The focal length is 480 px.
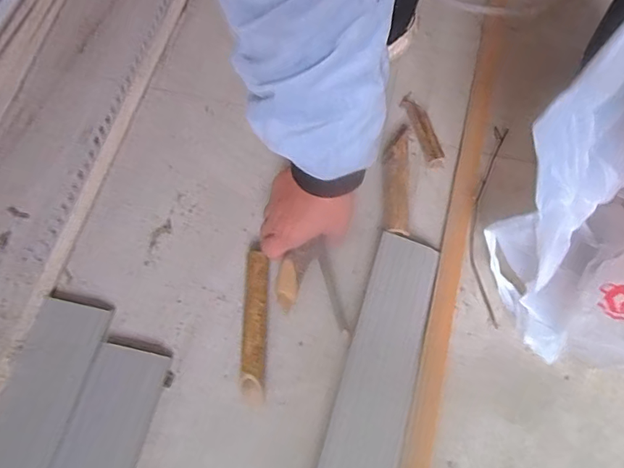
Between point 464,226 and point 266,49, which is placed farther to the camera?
point 464,226

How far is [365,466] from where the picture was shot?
45.9 centimetres

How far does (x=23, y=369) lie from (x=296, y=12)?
0.448 m

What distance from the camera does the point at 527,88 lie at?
25.68 inches

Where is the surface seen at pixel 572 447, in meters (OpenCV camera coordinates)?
(0.265, 0.217, 0.477)

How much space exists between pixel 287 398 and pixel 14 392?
271 millimetres

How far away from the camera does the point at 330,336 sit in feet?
1.690

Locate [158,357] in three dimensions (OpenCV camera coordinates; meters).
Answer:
(-0.160, 0.129, 0.510)

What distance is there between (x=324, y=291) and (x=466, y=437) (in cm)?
20.7

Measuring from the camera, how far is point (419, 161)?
600 mm

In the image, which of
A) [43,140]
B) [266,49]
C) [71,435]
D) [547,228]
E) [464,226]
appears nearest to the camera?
[266,49]

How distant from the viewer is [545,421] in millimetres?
484

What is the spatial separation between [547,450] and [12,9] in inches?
34.93

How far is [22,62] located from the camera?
0.675 metres

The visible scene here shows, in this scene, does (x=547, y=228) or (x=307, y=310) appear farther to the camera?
(x=307, y=310)

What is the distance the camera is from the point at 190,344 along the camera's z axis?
516 millimetres

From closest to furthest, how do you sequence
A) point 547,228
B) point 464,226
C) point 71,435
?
point 547,228 → point 71,435 → point 464,226

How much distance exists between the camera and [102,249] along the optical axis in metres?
0.562

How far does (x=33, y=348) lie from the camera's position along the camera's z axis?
512mm

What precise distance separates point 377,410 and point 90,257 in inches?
14.14

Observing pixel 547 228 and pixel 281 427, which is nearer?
pixel 547 228

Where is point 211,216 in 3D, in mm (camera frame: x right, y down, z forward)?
(-120, -21, 583)

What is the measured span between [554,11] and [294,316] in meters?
0.601
